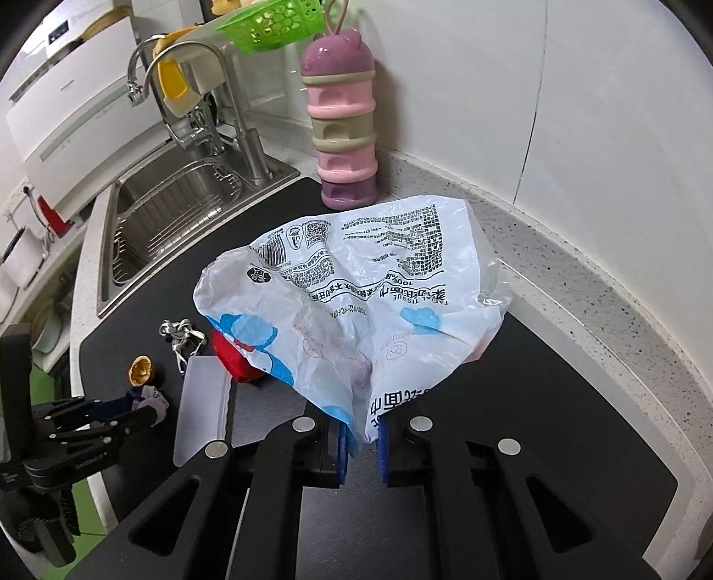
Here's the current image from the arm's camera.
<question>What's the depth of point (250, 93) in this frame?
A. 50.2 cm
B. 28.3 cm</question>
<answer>A.</answer>
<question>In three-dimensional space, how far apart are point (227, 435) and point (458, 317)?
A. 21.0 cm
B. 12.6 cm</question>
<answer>A.</answer>
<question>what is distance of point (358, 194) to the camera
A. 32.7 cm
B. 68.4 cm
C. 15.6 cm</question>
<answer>A.</answer>
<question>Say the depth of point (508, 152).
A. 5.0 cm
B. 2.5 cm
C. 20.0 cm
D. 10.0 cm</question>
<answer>C.</answer>
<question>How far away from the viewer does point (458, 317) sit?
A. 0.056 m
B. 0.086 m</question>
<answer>B.</answer>
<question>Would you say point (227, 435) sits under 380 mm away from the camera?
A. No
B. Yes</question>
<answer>B.</answer>
